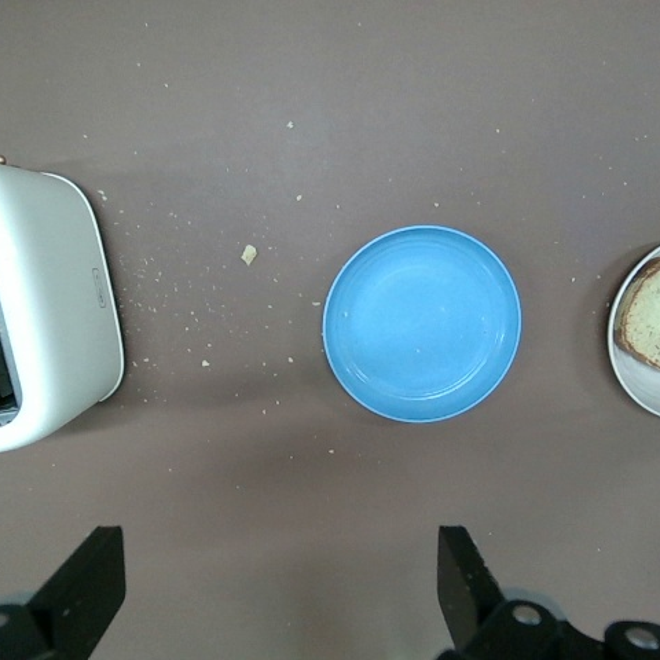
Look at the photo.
Query: Judging by the photo, are the gripper fingertips left of the blue plate at pixel (424,303) or right of it?
Result: Left.
Query: If the gripper's fingertips can go 46 cm, is the toaster close enough to reach in a straight line? (Y/N)
Result: Y.
